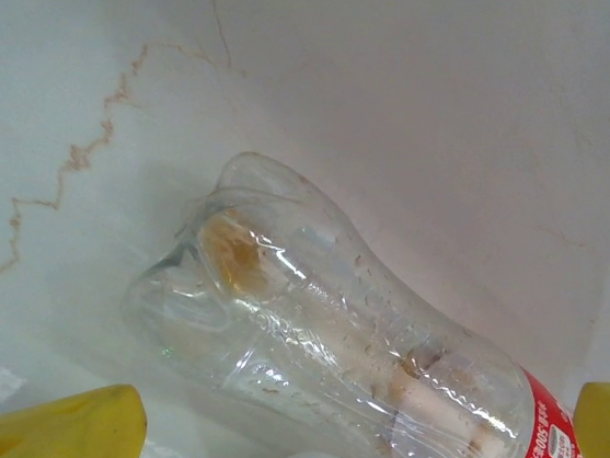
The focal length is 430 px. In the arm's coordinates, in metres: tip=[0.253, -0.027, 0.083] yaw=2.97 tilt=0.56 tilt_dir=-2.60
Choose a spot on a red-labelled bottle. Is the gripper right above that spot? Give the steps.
Red-labelled bottle: pixel (361, 367)
Spot straight below the gripper: (326, 375)
Gap right in the picture ≈ 0.010 m
Gap up in the picture ≈ 0.001 m
Picture right, in the arm's axes = (cos(yaw), sin(yaw)) = (cos(2.97), sin(2.97)) = (-0.985, 0.171)
Picture up, in the arm's axes = (-sin(yaw), cos(yaw)) = (-0.171, -0.985)
Move = gap right × picture right + gap up × picture up = 0.010 × (-0.985, 0.171) + 0.001 × (-0.171, -0.985) = (-0.010, 0.001) m
Goal = tip + move = (0.253, -0.027) + (-0.010, 0.001) = (0.243, -0.026) m
Length of the move = √((-0.010)² + 0.001²) = 0.010 m
Lined up (within 0.02 m)? 0.010 < 0.02, so yes
